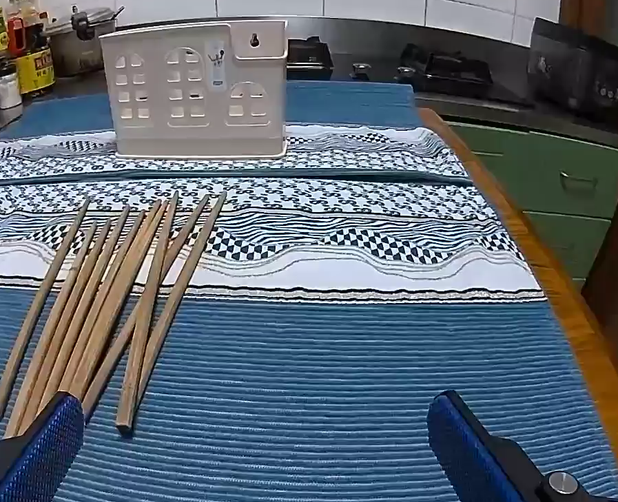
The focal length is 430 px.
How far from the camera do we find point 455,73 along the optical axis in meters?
1.02

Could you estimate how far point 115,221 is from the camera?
0.33 meters

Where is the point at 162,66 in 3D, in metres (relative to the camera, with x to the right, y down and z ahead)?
(-0.141, -0.188, 0.380)

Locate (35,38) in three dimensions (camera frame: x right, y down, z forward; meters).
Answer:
(-0.656, -0.550, 0.800)

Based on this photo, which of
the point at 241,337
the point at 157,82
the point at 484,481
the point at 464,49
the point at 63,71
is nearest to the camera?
the point at 484,481

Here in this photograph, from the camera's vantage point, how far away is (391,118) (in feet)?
1.90

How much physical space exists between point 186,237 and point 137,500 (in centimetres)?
20.2

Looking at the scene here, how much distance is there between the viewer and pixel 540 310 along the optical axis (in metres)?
0.27

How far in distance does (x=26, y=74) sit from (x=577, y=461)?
1.18 m

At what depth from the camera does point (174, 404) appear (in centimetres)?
19.7

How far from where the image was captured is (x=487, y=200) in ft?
1.30

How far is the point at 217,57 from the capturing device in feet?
1.23

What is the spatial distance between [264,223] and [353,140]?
21.5cm

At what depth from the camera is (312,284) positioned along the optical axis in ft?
0.92

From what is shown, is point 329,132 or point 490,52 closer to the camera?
point 329,132

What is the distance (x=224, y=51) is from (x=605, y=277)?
1.25 meters

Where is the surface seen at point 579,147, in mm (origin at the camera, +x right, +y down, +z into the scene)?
(684, -264, 887)

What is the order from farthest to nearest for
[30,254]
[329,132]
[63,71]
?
1. [63,71]
2. [329,132]
3. [30,254]

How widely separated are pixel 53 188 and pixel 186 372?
297mm

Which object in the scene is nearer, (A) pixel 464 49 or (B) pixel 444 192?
(B) pixel 444 192

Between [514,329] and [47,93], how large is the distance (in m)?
1.10

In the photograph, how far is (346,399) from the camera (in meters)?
0.21
